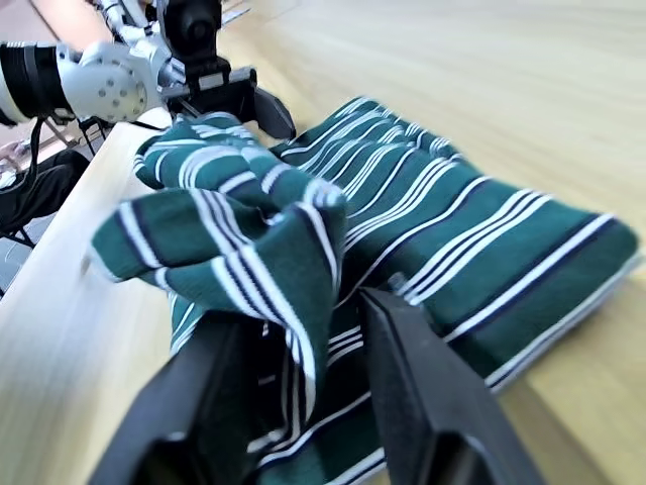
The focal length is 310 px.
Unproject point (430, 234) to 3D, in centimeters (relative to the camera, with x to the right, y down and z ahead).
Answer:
(4.5, -1.1, 12.8)

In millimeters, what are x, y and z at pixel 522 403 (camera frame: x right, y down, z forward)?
(63, 45, 96)

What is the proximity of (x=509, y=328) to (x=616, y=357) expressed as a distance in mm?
32

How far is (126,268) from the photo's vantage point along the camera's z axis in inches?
2.72

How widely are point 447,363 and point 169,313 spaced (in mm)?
175

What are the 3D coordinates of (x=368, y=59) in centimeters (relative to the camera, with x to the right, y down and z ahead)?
(5.1, -21.9, 33.5)

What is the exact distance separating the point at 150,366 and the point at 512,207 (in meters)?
0.192

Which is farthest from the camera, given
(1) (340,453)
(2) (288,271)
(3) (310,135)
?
(3) (310,135)

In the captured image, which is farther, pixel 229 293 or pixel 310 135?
pixel 310 135

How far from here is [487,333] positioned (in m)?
0.101

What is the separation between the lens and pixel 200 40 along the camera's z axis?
0.854ft

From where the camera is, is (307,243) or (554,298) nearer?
(307,243)

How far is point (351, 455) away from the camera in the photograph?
92 millimetres

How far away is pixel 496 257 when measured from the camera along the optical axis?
0.368 ft

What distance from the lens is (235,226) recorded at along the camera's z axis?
0.078 metres

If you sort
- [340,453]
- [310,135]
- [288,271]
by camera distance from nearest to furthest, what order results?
[288,271] < [340,453] < [310,135]

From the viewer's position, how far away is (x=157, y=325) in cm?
18.6

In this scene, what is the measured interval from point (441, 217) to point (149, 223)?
0.367ft

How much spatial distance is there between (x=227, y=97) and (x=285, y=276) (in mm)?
269

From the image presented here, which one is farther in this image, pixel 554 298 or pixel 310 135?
pixel 310 135

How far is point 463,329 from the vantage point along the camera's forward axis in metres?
0.103

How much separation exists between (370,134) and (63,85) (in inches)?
11.74

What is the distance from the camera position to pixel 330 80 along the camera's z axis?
1.100 feet
